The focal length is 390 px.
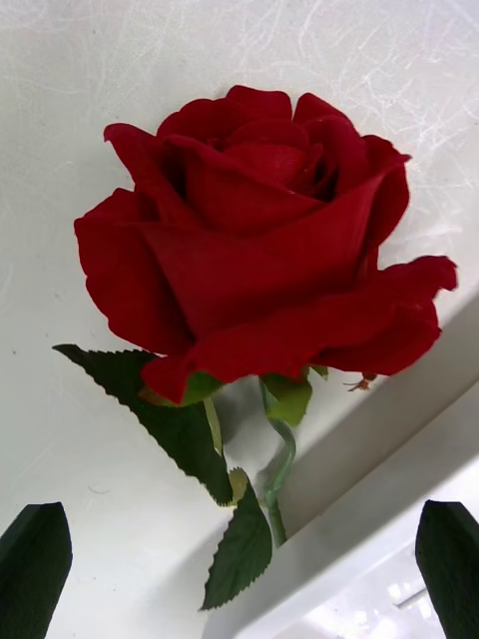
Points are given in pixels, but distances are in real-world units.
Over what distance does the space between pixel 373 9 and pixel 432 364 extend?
0.115 metres

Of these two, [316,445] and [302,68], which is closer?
[302,68]

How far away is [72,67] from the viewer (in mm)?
117

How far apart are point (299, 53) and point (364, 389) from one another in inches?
4.48

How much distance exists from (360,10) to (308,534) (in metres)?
0.172

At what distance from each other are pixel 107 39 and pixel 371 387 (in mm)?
146

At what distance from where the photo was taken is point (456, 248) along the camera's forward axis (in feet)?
0.426

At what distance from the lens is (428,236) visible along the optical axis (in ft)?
0.423

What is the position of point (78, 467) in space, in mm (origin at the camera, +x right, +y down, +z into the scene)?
(-69, 65, 171)

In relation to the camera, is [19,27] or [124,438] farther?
[124,438]

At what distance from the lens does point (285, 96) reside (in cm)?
11.5

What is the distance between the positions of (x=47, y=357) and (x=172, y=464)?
68mm

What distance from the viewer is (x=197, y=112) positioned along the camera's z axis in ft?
0.376

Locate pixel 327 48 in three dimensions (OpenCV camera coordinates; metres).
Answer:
(0.027, -0.079, 0.112)

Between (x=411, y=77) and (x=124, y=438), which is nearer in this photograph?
(x=411, y=77)

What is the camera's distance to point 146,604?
0.659ft

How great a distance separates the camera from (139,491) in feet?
0.572

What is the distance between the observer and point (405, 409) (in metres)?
0.152

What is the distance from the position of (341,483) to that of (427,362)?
64 mm

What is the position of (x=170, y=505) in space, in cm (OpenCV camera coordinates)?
(-2.9, 8.3, 17.6)

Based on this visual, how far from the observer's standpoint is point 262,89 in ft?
0.382
